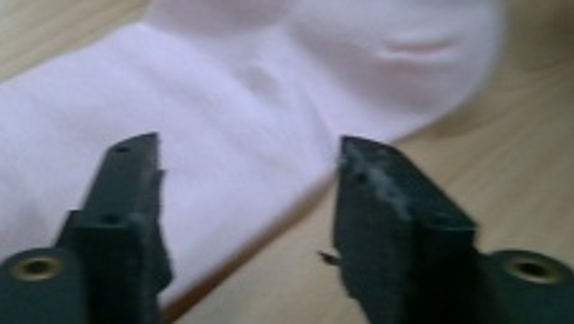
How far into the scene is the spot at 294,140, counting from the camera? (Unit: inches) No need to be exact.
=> It's 6 inches away.
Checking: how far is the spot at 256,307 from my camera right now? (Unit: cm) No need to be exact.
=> Maybe 13 centimeters.
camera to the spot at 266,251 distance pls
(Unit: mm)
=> Depth: 137 millimeters.
